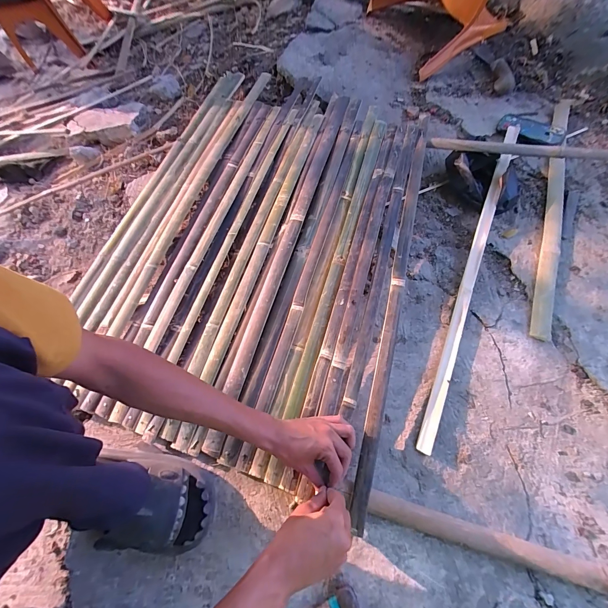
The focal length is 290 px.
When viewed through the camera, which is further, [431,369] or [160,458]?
[431,369]

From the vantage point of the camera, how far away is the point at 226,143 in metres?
0.84

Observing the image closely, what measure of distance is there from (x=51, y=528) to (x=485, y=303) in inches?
37.26

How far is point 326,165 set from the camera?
757 mm

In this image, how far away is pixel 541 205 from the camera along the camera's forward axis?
75.7cm

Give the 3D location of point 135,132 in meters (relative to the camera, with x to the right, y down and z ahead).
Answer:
(-0.562, -0.573, 0.979)

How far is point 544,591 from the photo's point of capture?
0.46m

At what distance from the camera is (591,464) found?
0.53 metres

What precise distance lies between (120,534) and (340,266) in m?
0.60

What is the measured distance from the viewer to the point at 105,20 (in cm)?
159.6

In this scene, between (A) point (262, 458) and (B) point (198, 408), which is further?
(A) point (262, 458)

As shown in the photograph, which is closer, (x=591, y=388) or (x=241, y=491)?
(x=241, y=491)

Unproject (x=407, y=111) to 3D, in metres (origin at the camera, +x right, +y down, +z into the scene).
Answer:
(0.326, -0.606, 0.924)

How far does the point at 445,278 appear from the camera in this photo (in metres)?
0.68

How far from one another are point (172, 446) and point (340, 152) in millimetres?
776

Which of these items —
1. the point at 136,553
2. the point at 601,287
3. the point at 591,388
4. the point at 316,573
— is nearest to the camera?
the point at 316,573

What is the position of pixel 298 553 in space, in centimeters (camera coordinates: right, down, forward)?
(-0.7, 30.0, 35.3)

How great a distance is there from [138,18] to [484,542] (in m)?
2.41

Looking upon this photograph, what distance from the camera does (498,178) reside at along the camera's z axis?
2.503ft

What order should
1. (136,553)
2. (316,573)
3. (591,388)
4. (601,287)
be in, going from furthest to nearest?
(601,287) > (591,388) > (136,553) > (316,573)

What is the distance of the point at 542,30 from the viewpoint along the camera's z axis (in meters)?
1.02

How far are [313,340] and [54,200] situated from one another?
3.100ft

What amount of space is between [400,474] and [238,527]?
0.960ft
